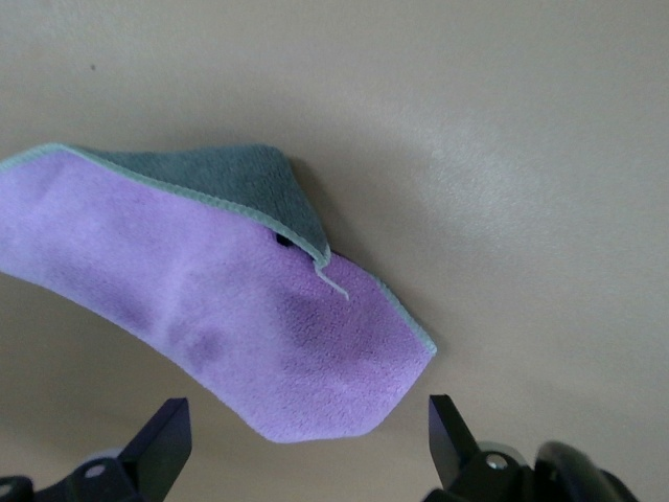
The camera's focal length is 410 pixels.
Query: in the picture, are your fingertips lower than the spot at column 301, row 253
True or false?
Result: True
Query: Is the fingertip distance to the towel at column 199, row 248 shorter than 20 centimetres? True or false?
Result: True
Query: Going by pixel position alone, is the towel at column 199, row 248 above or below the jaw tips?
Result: Above
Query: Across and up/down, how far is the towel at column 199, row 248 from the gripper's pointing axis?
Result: Left by 6.2 centimetres, up by 5.6 centimetres
